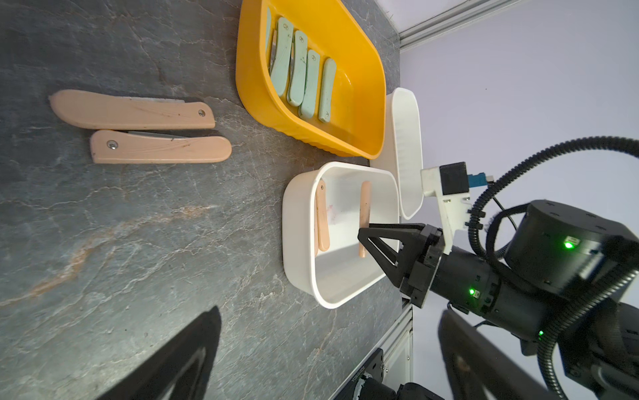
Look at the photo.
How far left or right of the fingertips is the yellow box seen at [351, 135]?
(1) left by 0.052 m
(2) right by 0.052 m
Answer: (2) right by 0.052 m
